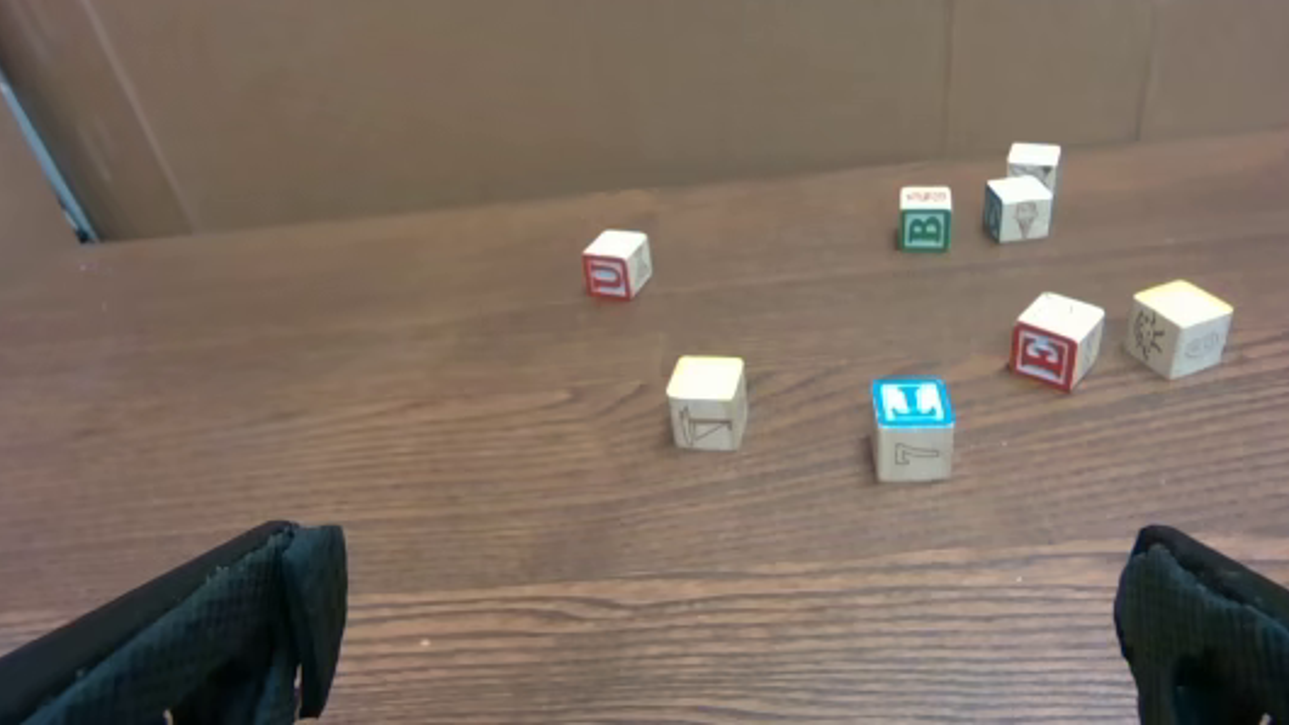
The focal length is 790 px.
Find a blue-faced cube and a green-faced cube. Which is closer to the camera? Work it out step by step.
Blue-faced cube: at (918, 422), depth ≈ 31.0 cm
Green-faced cube: at (922, 200), depth ≈ 47.7 cm
Comparison: 31.0 < 47.7
Closer: blue-faced cube
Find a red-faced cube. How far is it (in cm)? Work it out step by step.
Pixel: (1056, 334)
Edge pixels: (1015, 327), (1096, 354)
Apparent span = sqrt((1096 - 1015)^2 + (354 - 327)^2) = 85 px
Physical span ≈ 3.6 cm
Distance = focal length * physical span / apparent span = 790 * 3.6 / 85 = 33.5 cm
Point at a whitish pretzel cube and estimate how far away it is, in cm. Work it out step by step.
Pixel: (1180, 319)
Edge pixels: (1166, 375), (1189, 283)
Apparent span = sqrt((1189 - 1166)^2 + (375 - 283)^2) = 95 px
Physical span ≈ 4.5 cm
Distance = focal length * physical span / apparent span = 790 * 4.5 / 95 = 37.4 cm
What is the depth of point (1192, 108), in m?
0.586
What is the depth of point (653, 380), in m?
0.401
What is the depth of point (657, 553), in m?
0.307
